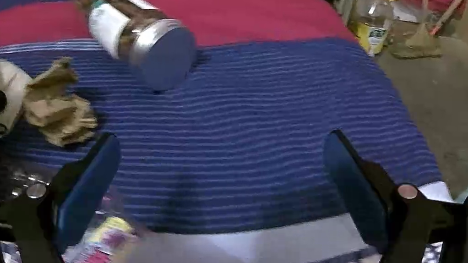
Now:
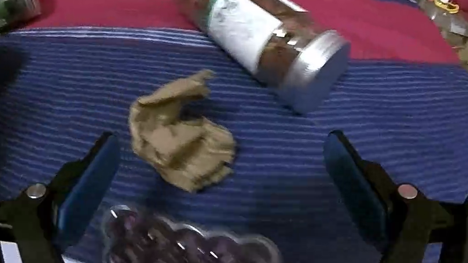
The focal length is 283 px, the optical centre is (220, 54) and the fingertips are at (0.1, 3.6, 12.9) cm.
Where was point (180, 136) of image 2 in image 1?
[54, 106]
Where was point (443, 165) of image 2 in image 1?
[302, 127]
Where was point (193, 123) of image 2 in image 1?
[66, 99]
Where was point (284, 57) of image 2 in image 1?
[128, 45]
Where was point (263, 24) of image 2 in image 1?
[117, 23]
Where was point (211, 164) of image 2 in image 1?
[76, 128]
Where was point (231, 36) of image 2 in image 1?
[101, 36]
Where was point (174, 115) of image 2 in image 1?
[56, 95]
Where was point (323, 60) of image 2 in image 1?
[154, 42]
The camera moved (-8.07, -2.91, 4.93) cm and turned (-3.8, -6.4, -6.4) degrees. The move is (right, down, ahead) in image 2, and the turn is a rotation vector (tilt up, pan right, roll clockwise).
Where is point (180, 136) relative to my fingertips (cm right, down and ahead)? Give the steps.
Match in image 1: (54, 106)
Lens distortion: too large to triangulate
Depth by eye: about 13.9 cm
Right of the camera: about -2.0 cm
Down from the camera: about 4.2 cm
Offset = (right, down, depth) - fingertips = (-2.0, 4.2, 13.9) - (0.1, 3.6, 12.9) = (-2.1, 0.6, 1.0) cm
Between the fingers? maybe
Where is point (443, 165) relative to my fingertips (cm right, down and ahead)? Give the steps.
Match in image 1: (302, 127)
Lens distortion: too large to triangulate
Depth by eye: about 14.0 cm
Right of the camera: about 15.5 cm
Down from the camera: about 7.8 cm
Offset = (right, down, depth) - fingertips = (15.5, 7.8, 14.0) - (0.1, 3.6, 12.9) = (15.4, 4.2, 1.1) cm
Between the fingers? no
